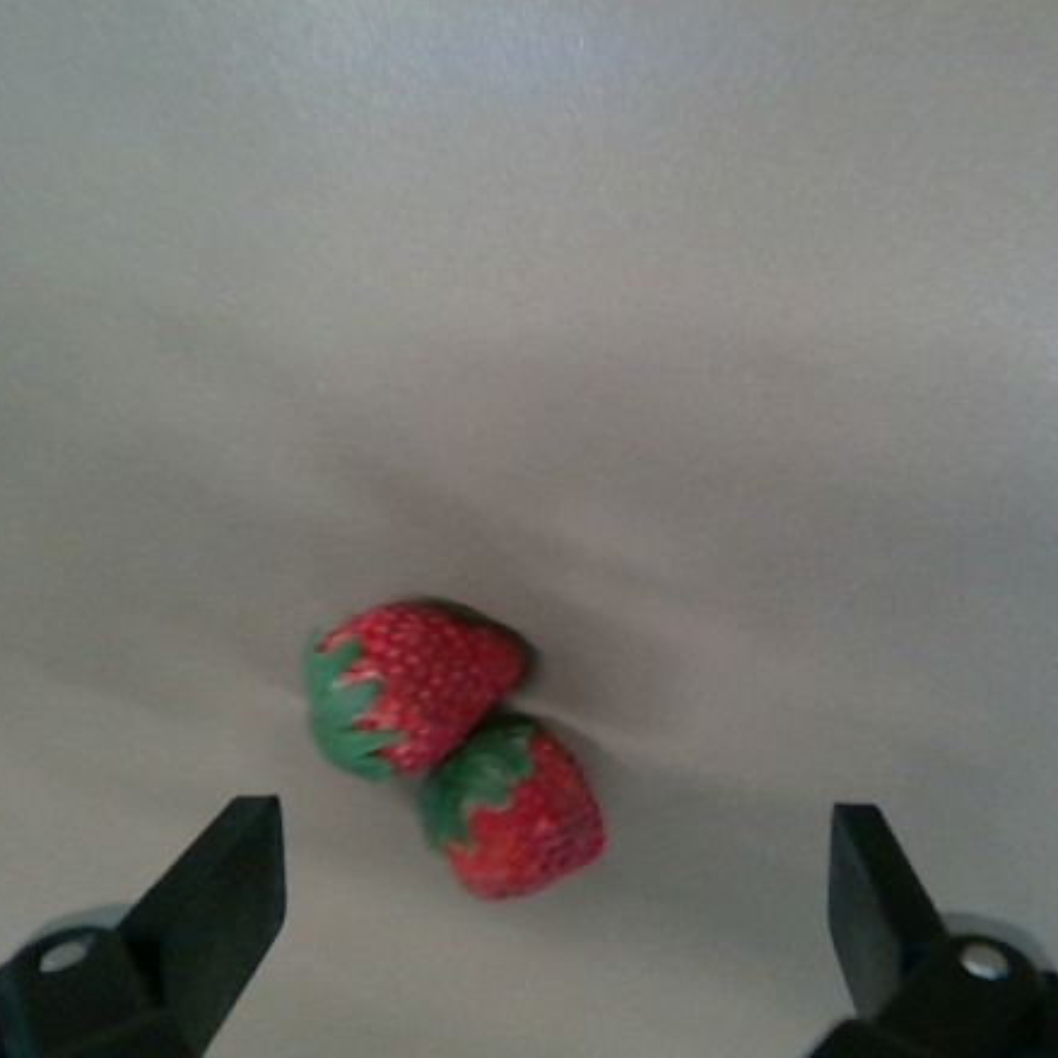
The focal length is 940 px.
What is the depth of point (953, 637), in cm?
18.2
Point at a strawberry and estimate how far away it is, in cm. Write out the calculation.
Pixel: (507, 806)
Edge pixels: (462, 747), (559, 877)
Size in pixels = √((559 − 462)² + (877 − 747)²) = 162 px
Physical size ≈ 3.0 cm
Distance = focal length × physical size ÷ size in pixels = 940 × 3.0 ÷ 162 = 17.4 cm
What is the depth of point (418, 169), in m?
0.159
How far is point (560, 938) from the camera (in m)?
0.203
